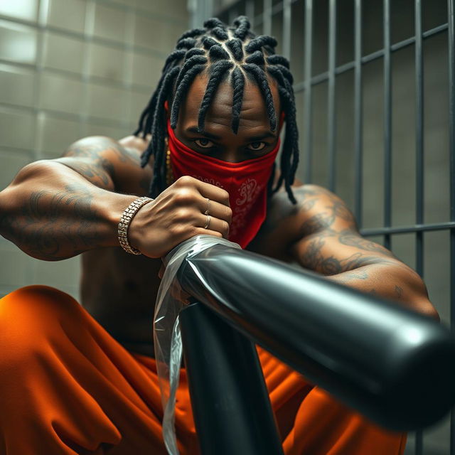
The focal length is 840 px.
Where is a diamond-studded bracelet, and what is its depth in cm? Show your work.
Pixel: (127, 221)
Endpoints: (124, 249), (138, 197)
Size in the image = √((138 - 124)² + (249 - 197)²) = 54 px
Physical size ≈ 7.2 cm
Depth = focal length × physical size / size in the image = 840 × 7.2 / 54 = 112.0 cm
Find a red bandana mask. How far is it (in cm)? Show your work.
Pixel: (230, 181)
Endpoints: (168, 133), (264, 212)
Size in the image = √((264 - 168)² + (212 - 133)²) = 124 px
Physical size ≈ 20.1 cm
Depth = focal length × physical size / size in the image = 840 × 20.1 / 124 = 136.2 cm
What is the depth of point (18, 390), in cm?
113.9
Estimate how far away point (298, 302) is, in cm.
77.4
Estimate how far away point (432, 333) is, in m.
0.724
